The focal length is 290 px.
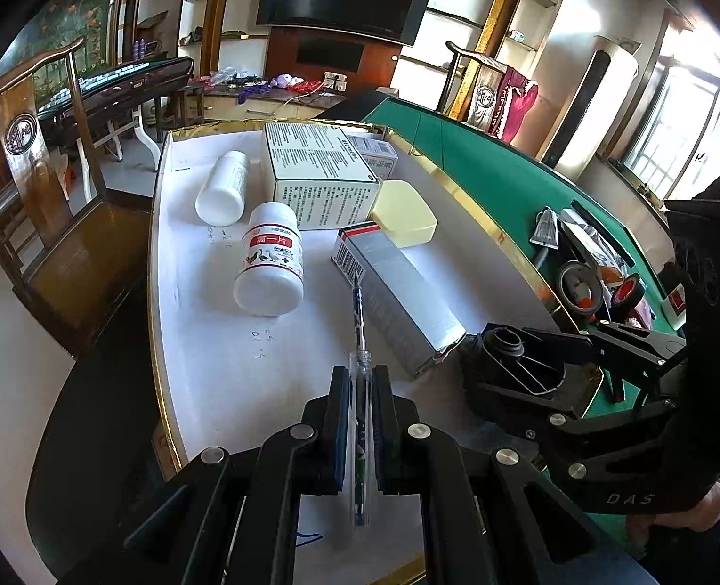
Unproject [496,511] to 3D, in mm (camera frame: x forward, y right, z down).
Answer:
(51, 35, 55)

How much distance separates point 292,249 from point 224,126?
0.156m

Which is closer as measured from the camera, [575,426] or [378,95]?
[575,426]

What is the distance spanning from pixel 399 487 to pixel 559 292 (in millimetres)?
252

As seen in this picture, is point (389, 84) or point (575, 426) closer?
point (575, 426)

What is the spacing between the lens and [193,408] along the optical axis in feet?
0.345

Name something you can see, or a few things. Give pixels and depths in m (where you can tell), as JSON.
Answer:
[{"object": "red-labelled white bottle", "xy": [270, 261], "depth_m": 0.125}, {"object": "large printed box", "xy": [316, 172], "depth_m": 0.167}, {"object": "clear pen", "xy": [359, 323]}, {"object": "white gold-rimmed tray", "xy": [222, 361], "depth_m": 0.124}, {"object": "plain white bottle", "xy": [222, 188], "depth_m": 0.153}]

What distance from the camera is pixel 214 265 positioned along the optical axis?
6.11 inches

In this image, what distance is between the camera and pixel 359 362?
0.390 ft

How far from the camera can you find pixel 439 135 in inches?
18.41

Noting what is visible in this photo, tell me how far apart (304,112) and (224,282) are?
6.551 ft

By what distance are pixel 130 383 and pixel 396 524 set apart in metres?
0.148

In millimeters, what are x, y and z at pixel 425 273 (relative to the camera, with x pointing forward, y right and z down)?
(201, 47, -13)

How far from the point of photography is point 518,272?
19.5 cm

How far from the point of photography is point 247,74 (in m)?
1.794

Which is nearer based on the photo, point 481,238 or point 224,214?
point 224,214

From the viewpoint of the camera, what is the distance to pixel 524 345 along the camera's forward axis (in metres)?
0.158

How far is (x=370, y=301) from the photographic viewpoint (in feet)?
0.525
